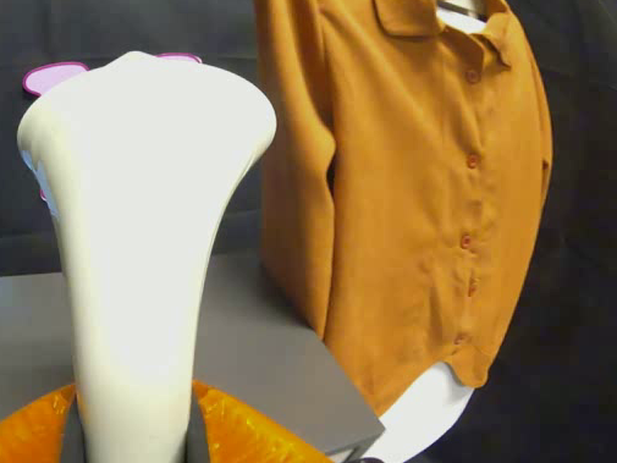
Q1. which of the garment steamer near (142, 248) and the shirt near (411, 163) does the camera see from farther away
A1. shirt

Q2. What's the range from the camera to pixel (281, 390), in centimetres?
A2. 27.6

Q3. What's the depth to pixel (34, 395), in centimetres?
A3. 21.7

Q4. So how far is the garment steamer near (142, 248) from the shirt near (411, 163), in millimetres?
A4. 309

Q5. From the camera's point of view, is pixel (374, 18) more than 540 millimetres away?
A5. No.

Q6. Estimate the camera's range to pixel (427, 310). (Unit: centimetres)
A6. 43.2

